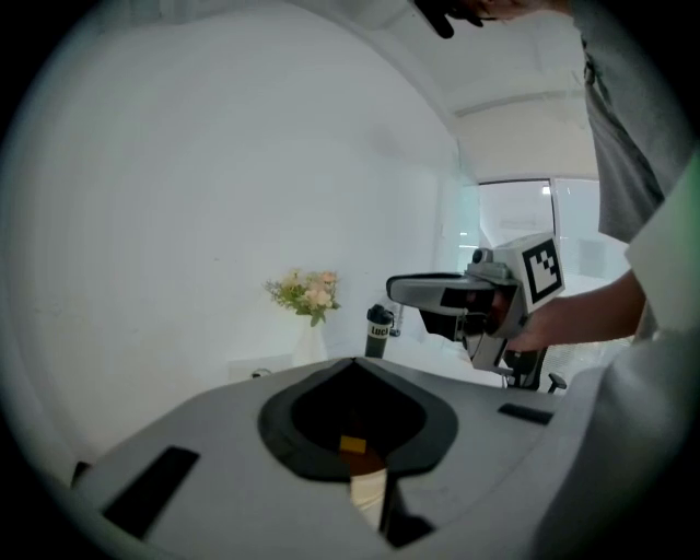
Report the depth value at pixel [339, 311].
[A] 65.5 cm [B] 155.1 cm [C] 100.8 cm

A

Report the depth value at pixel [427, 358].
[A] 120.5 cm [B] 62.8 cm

B

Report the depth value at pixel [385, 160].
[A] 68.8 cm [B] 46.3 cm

A

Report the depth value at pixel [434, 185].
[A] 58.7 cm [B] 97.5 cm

B

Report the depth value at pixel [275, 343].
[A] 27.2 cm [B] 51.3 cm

B

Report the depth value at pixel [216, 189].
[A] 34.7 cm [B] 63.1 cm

A

